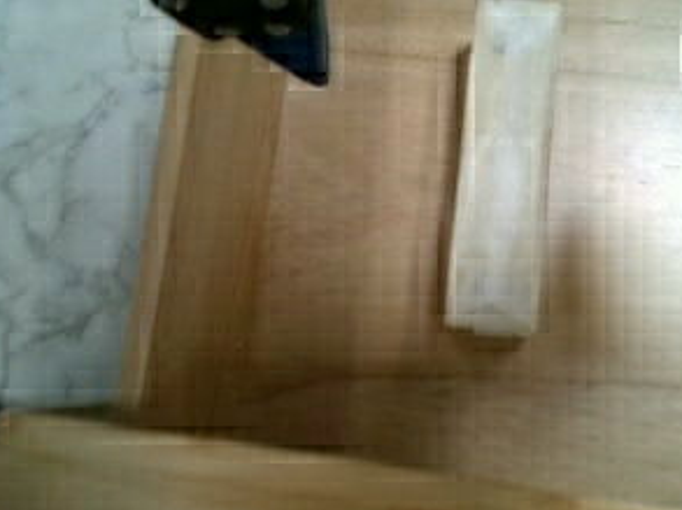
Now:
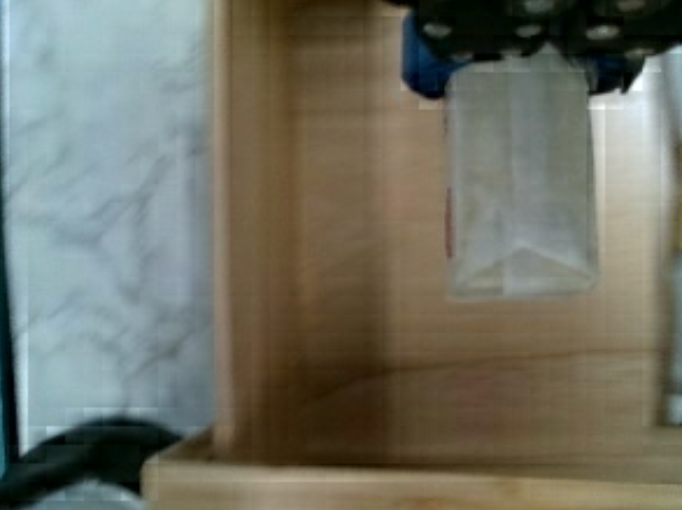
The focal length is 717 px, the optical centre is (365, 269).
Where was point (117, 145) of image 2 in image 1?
[64, 69]
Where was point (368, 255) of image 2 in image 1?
[357, 225]
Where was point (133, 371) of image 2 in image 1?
[22, 343]
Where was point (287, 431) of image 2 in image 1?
[212, 431]
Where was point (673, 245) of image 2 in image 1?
out of view
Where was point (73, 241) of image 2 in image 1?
out of view
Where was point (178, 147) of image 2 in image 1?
[134, 81]
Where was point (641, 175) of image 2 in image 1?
out of view
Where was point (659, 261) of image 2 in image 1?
out of view
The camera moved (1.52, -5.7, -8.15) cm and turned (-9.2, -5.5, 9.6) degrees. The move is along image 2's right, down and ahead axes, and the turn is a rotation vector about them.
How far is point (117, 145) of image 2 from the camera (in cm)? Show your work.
Same point in image 1: (64, 69)
Lens distortion: small
Without the rotation = (64, 69) rotated by (9.2, 5.5, -9.6) degrees = (90, -1)
Shift in y = -1 − 145 = -146 px
Pixels from centre = -1 − 269 = -270 px
Depth = (focal length × move down − pixels from centre × move ahead) / shift = (717 × (-5.7) − (-270) × (-8.15)) / (-146) = (-4086.9 − 2200.5) / (-146) = -6287.4 / (-146) = 43.1 cm
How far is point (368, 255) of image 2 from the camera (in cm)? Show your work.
Same point in image 1: (357, 225)
Lens distortion: small
Without the rotation = (357, 225) rotated by (9.2, 5.5, -9.6) degrees = (409, 104)
Shift in y = 104 − 255 = -151 px
Pixels from centre = 104 − 269 = -165 px
Depth = (focal length × move down − pixels from centre × move ahead) / shift = (717 × (-5.7) − (-165) × (-8.15)) / (-151) = (-4086.9 − 1344.75) / (-151) = -5431.65 / (-151) = 36.0 cm
